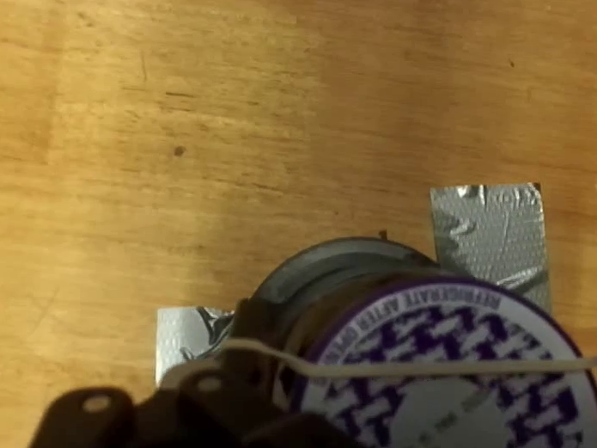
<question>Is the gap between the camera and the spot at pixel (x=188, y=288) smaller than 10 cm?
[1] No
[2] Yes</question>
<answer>1</answer>
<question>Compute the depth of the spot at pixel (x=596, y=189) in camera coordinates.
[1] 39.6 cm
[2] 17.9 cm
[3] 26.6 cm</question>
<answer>3</answer>
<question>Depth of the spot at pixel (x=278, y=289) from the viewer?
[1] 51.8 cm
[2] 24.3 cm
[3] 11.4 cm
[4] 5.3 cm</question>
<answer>2</answer>
